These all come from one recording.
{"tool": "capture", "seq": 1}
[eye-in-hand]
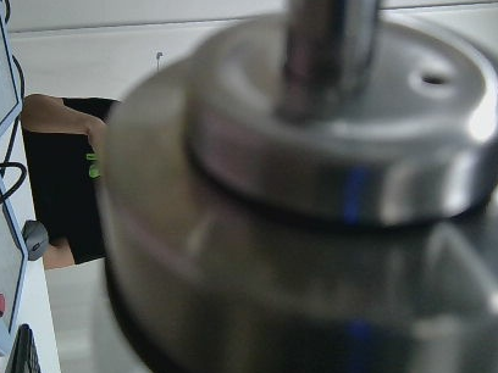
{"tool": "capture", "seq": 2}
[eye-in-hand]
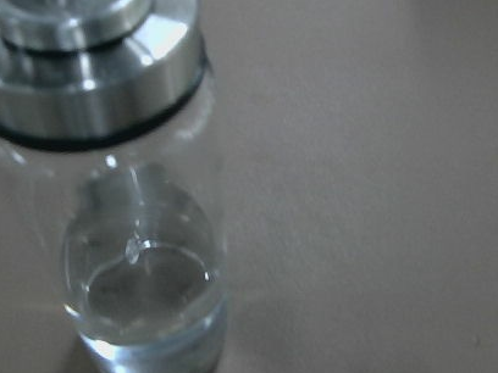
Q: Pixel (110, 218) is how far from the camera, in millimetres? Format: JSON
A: {"value_mm": 138}
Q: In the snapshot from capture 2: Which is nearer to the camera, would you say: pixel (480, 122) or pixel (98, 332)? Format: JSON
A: {"value": "pixel (98, 332)"}
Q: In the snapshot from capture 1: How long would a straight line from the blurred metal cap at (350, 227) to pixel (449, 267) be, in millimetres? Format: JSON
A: {"value_mm": 28}
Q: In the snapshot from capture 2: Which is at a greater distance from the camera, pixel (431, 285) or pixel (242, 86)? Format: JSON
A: {"value": "pixel (242, 86)"}
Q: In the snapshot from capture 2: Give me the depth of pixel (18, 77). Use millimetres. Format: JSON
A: {"value_mm": 104}
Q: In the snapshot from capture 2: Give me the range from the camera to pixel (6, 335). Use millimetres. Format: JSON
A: {"value_mm": 234}
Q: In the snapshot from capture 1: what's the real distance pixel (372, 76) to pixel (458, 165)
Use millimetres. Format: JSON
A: {"value_mm": 37}
